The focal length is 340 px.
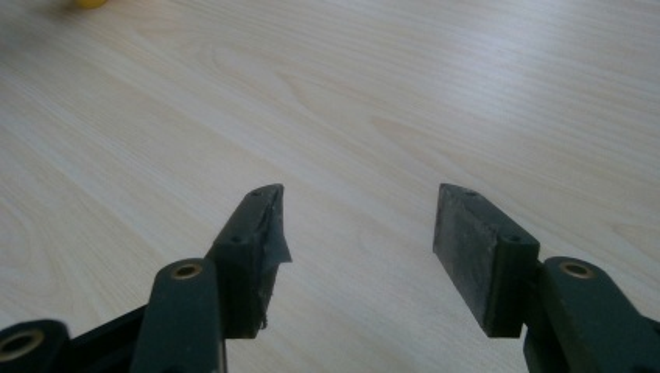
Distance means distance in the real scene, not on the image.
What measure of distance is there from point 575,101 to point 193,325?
257mm

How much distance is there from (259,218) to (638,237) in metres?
0.192

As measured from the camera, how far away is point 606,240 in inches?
6.63

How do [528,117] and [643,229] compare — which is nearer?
[643,229]

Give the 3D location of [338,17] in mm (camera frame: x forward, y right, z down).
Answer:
(293, 8, -147)

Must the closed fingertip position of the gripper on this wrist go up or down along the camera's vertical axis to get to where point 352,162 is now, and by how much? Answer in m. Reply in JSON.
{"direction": "up", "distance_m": 0.021}

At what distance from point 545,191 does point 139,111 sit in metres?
0.275

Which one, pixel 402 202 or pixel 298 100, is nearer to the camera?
pixel 402 202

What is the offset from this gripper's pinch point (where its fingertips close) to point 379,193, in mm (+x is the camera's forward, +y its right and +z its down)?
(82, 20, -2)

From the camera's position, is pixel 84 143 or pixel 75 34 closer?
pixel 84 143

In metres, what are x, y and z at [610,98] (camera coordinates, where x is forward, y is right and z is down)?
(0.218, 0.183, -0.057)

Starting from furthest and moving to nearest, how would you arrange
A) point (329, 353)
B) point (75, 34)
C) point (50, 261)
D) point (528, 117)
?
point (75, 34) > point (528, 117) > point (50, 261) > point (329, 353)

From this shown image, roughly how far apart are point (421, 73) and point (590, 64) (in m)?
0.117

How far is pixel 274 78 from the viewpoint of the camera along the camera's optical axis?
25.7cm

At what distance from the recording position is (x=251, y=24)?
30.0 cm

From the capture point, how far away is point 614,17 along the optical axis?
10.32 inches

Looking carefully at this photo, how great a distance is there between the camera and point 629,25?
0.255m

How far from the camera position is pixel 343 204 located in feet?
0.631

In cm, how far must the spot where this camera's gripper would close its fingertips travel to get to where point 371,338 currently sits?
7.6

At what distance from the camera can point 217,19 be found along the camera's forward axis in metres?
0.309

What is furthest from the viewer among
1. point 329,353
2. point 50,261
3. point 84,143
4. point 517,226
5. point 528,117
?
point 84,143

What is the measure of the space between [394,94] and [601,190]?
134 millimetres

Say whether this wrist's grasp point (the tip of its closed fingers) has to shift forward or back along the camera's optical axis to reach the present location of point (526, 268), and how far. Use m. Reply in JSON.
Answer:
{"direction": "back", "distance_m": 0.042}

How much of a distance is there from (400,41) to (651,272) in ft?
0.701

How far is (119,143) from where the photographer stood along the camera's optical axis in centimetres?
23.4

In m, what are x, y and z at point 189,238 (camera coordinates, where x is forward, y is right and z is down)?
(0.189, -0.079, 0.029)

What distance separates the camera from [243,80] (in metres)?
0.259
